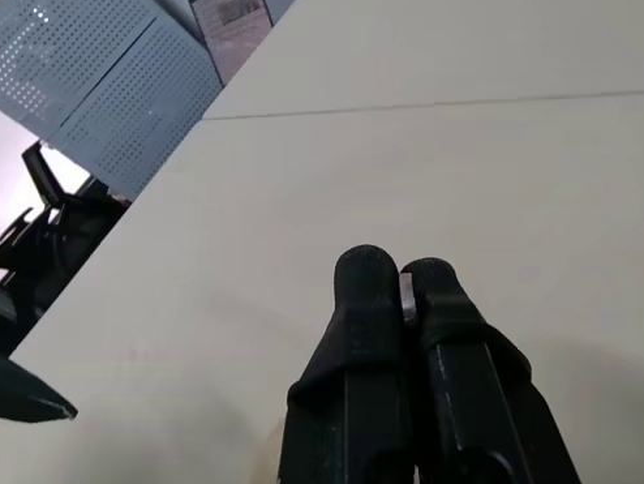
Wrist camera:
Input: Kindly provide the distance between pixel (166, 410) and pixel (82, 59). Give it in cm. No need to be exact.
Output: about 127 cm
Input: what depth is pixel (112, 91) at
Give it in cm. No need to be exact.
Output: about 136 cm
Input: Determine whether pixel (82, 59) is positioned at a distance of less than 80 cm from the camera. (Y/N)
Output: N
